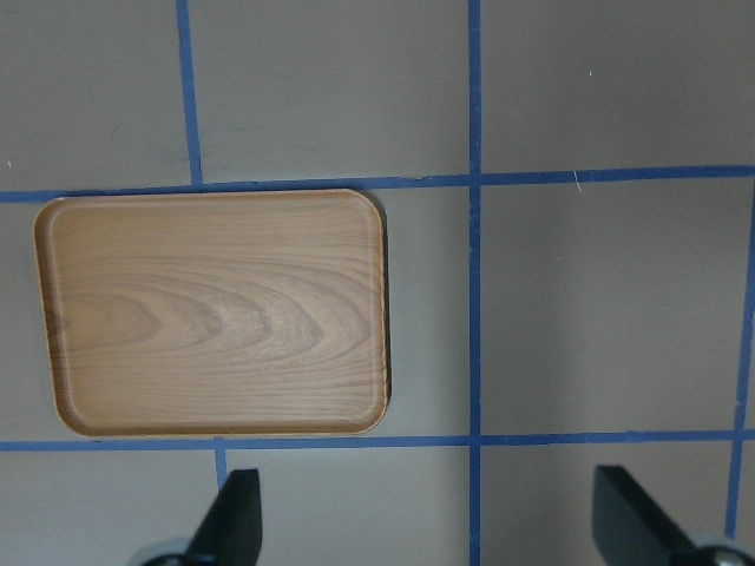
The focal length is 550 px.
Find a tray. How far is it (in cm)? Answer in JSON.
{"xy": [224, 313], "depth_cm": 50.1}
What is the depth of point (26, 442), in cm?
52.9
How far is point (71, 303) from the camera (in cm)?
50.3
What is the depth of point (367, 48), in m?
0.461
